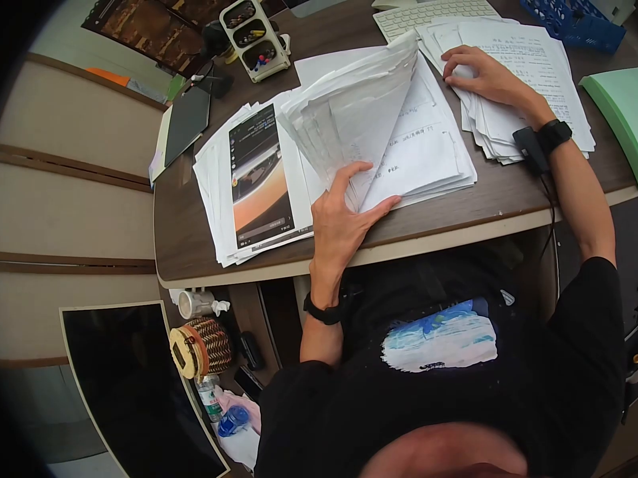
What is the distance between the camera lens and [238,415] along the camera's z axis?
1.925 ft

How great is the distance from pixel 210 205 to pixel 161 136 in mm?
552

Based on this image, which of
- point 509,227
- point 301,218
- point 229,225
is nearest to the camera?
point 509,227

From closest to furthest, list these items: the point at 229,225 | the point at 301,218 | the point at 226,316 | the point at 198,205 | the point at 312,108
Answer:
1. the point at 312,108
2. the point at 301,218
3. the point at 229,225
4. the point at 198,205
5. the point at 226,316

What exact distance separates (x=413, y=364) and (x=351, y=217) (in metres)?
0.21

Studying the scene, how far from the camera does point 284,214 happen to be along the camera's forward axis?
0.43 metres

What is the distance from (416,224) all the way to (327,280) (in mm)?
153

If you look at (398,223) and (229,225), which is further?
(229,225)

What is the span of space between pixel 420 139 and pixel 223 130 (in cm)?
46.0

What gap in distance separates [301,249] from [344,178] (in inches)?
6.52

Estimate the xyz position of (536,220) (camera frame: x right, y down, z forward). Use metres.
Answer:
(0.316, -0.030, 0.253)

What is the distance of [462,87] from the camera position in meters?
0.29

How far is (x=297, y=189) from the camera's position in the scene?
0.42 meters

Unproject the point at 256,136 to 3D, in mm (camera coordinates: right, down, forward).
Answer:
(-137, -216, 479)

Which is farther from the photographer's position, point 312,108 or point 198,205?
point 198,205

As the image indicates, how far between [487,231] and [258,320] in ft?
1.83

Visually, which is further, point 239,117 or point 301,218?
point 239,117

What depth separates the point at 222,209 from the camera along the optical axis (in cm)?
49.6

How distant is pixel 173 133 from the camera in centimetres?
69.0

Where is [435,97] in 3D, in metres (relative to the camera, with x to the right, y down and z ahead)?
(0.183, -0.236, 0.319)

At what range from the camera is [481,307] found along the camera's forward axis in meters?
0.28

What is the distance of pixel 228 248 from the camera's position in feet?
1.56

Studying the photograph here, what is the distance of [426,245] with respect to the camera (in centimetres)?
32.9
